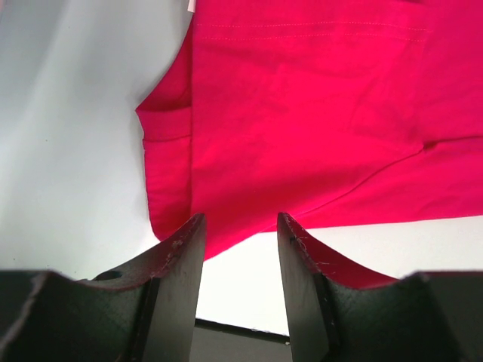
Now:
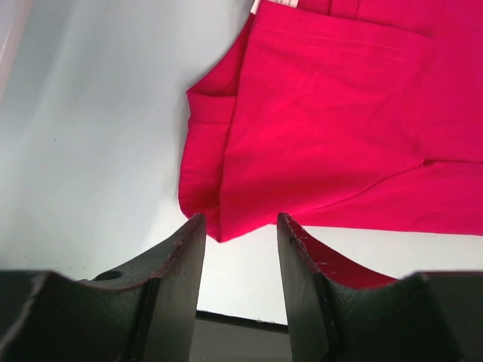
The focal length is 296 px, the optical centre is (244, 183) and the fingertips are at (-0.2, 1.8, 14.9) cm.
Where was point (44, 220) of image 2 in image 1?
[34, 223]
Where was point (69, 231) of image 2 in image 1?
[59, 235]
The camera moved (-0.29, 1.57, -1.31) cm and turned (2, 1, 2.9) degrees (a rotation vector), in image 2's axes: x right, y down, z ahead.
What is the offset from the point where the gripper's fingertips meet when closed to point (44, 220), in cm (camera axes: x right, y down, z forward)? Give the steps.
Match in image 1: (34, 223)
Lens distortion: small
With the camera's turn undone = (34, 223) rotated by (-2, -1, -2.9) degrees = (27, 245)
Parallax in y = 245 - 220 = 25 px
Pixels from centre = 245 - 183 = 62 px
Depth = (focal length * move down - pixels from centre * move ahead) / parallax = (296 * 1.57 - 62 * (-1.31)) / 25 = (464.72 - (-81.22)) / 25 = 545.94 / 25 = 21.8 cm
Right of the camera ≈ -14.9 cm
Down from the camera ≈ 2.8 cm
From the fingertips = (right, down, depth) - fingertips = (-14.9, 2.8, 21.8) - (-0.2, 1.8, 14.9) = (-14.7, 1.0, 6.9) cm
Is that point where the fingertips would close? no
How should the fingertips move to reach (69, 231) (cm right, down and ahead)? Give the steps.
Match in image 1: (59, 235)
Lens distortion: small
With the camera's turn undone = (59, 235) rotated by (-2, -1, -2.9) degrees = (54, 256)
Parallax in y = 256 - 231 = 25 px
Pixels from centre = 256 - 183 = 73 px
Depth = (focal length * move down - pixels from centre * move ahead) / parallax = (296 * 1.57 - 73 * (-1.31)) / 25 = (464.72 - (-95.63)) / 25 = 560.35 / 25 = 22.4 cm
Right of the camera ≈ -13.4 cm
Down from the camera ≈ 3.7 cm
From the fingertips = (right, down, depth) - fingertips = (-13.4, 3.7, 22.4) - (-0.2, 1.8, 14.9) = (-13.2, 1.9, 7.5) cm
Is that point where the fingertips would close? no
